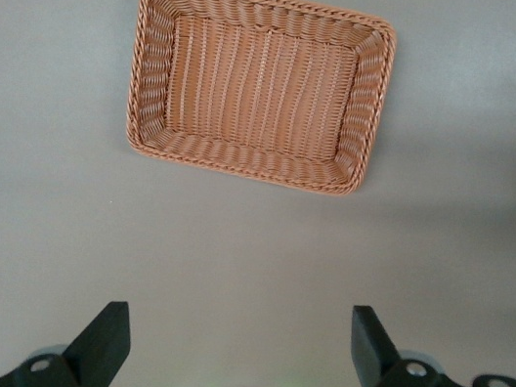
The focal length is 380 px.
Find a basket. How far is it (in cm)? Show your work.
Location: (258, 85)
Edges: (132, 58), (380, 111)
Apparent span = √((380 − 132)² + (111 − 58)²) = 254 px
Actual span ≈ 34.6 cm
Distance = focal length × actual span ÷ apparent span = 380 × 34.6 ÷ 254 = 51.8 cm
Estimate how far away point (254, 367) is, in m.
0.692
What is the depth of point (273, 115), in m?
0.583
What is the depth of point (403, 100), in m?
0.575
